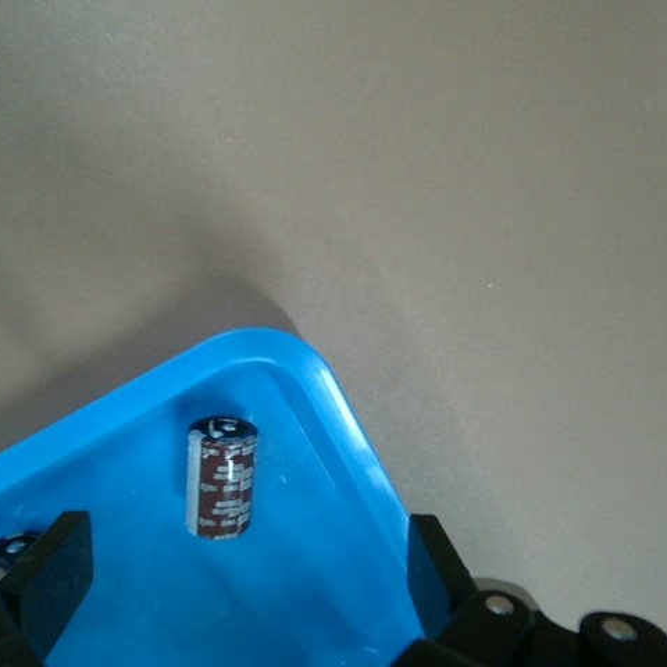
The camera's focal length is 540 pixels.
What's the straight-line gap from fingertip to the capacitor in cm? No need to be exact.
6 cm
